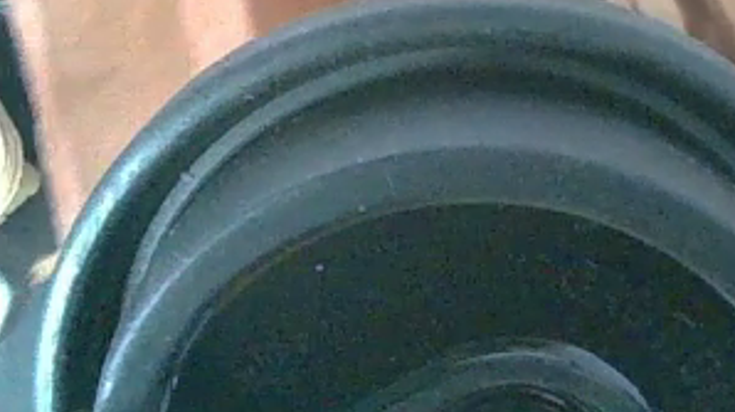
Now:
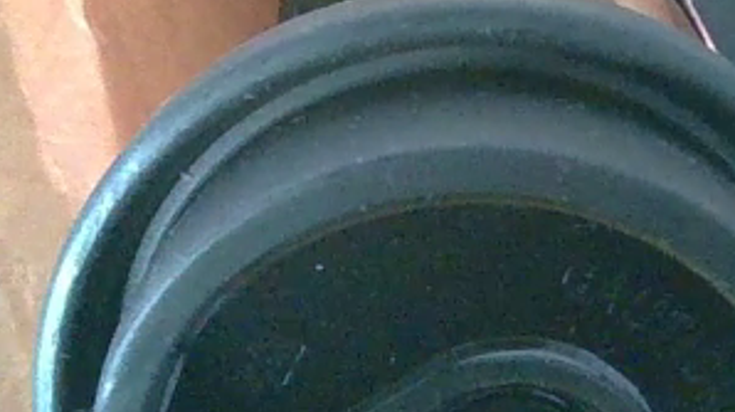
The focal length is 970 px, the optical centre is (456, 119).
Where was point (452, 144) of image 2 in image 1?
moved
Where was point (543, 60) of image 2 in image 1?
moved
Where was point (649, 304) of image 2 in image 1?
on the gripper
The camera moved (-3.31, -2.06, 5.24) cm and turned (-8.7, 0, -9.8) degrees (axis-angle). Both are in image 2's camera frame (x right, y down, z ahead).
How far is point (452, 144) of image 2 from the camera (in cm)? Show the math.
Match in image 1: it moved, so can't triangulate
Estimated depth ≈ 7.9 cm
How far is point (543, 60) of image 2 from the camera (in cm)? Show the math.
Match in image 1: it moved, so can't triangulate
Estimated depth ≈ 9.1 cm
